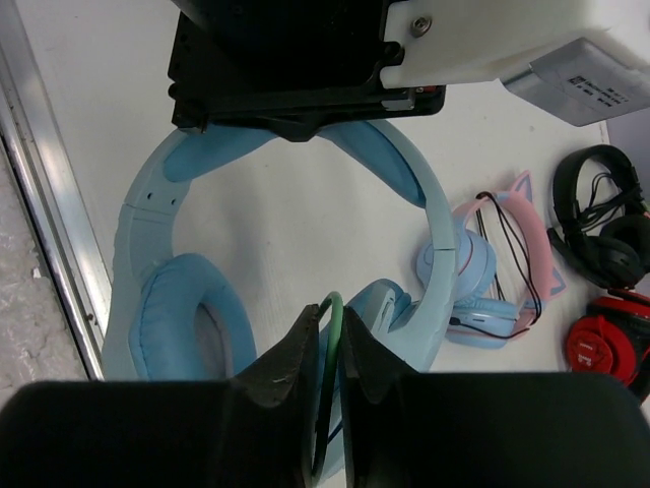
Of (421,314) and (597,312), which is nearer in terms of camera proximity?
(421,314)

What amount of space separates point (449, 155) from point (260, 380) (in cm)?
44.7

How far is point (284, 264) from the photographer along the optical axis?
15.63 inches

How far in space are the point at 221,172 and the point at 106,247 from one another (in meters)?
0.119

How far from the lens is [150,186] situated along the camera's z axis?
0.218 metres

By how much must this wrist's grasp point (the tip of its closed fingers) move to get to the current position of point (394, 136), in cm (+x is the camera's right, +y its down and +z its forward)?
(3.2, -7.4, 3.6)

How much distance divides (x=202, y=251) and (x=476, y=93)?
1.237 feet

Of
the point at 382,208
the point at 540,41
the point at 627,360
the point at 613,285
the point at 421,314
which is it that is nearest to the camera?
the point at 540,41

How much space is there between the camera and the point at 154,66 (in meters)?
0.347

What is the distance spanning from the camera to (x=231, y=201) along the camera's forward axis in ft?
1.231

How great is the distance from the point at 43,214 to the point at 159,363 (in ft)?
0.710

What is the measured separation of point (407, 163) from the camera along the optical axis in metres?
0.182

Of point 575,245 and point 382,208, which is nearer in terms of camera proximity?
point 382,208

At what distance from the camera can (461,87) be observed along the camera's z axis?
0.481m

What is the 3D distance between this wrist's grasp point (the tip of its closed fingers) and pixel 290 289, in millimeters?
255

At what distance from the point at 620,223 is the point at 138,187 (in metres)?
0.623

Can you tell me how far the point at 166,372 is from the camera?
0.182 meters

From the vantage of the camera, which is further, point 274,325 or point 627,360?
point 627,360

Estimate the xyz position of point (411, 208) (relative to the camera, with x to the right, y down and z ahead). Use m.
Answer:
(0.093, -0.043, 0.455)

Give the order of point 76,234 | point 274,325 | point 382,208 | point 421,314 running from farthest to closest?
point 382,208 → point 274,325 → point 76,234 → point 421,314

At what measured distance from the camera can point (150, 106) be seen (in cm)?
34.6

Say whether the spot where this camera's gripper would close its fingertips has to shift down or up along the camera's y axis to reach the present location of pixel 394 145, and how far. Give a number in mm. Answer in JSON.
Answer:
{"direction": "up", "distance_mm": 70}

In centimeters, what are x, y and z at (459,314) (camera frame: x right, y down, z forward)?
(13.4, 7.0, 41.1)

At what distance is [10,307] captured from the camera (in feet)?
0.994

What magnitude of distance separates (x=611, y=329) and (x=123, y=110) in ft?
1.973

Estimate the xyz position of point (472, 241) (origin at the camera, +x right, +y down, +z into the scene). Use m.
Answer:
(0.146, -0.005, 0.408)

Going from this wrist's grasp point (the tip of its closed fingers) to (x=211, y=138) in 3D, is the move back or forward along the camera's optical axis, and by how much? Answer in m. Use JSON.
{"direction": "forward", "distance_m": 0.064}
